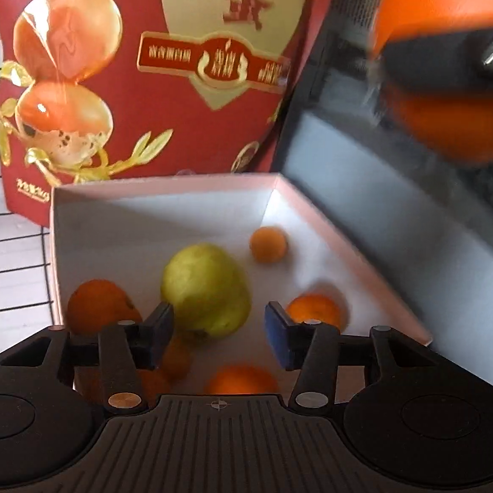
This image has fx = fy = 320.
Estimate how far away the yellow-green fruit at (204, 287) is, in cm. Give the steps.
Real size ≈ 5.8 cm
Endpoints: (185, 247), (226, 334)
Size in the image = √((226 - 185)² + (334 - 247)²) = 96 px
Depth = focal length × real size / size in the image = 320 × 5.8 / 96 = 19.3 cm
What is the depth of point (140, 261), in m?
0.25
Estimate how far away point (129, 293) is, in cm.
22.5
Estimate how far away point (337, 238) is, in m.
0.23
